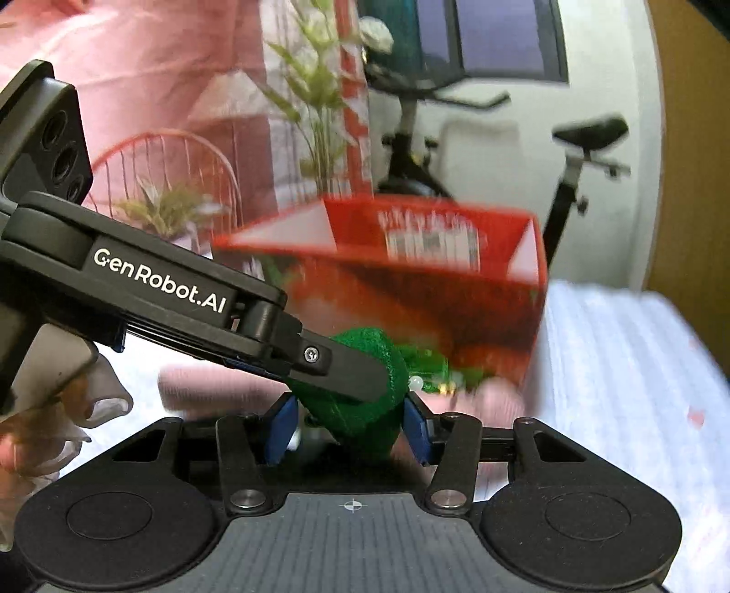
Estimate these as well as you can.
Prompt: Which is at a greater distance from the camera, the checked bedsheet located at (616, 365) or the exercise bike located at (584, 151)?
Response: the exercise bike

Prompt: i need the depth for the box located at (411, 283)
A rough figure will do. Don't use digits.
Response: twenty-four centimetres

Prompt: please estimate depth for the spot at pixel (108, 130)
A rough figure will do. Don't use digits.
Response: forty-seven centimetres

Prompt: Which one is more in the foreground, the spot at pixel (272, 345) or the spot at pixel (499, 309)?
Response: the spot at pixel (272, 345)

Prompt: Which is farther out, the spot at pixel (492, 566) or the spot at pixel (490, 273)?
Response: the spot at pixel (490, 273)

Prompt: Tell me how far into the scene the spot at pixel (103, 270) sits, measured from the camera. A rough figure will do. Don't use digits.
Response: seven centimetres

